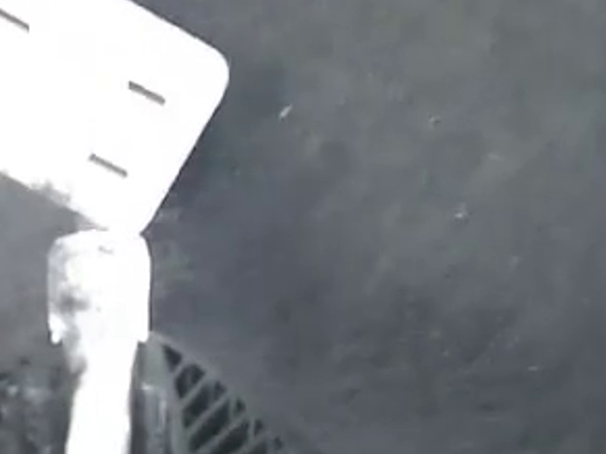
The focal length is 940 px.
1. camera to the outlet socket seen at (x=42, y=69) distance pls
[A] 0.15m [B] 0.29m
[A]
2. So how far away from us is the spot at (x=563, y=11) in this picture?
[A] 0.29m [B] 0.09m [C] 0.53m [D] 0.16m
[D]
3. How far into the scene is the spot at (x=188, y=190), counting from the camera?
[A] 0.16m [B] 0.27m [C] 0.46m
[A]
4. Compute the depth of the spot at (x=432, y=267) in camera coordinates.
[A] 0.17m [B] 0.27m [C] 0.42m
[A]
